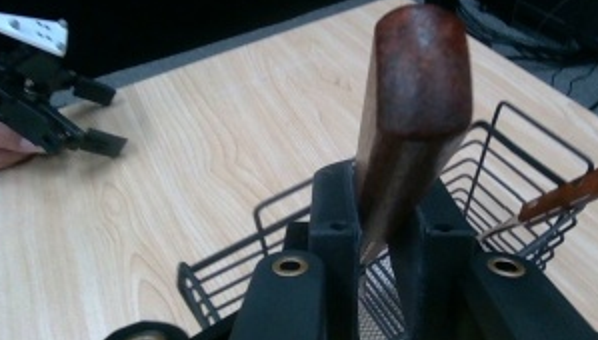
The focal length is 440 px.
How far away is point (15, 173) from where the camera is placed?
1.525 ft

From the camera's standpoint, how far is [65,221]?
0.414 metres

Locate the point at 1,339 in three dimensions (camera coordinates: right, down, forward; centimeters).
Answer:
(-22.4, 12.8, 34.0)

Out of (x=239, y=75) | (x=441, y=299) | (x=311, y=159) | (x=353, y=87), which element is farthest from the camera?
(x=239, y=75)

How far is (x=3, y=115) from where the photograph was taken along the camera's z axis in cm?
40.8

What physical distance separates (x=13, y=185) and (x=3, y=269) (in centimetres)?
10.4

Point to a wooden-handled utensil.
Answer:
(413, 111)

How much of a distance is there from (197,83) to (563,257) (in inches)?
17.13

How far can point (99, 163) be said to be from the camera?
463 millimetres

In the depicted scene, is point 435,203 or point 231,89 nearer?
point 435,203

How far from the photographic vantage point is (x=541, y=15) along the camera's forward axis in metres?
1.504

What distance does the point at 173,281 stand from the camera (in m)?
0.359

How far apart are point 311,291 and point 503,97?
0.484m

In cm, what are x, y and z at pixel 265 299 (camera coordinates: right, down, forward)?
(-0.5, 1.9, 6.3)

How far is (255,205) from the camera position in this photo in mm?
405

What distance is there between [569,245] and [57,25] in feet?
1.644

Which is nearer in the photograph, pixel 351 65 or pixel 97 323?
pixel 97 323

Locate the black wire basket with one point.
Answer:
(495, 171)

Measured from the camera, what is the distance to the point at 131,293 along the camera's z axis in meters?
0.355
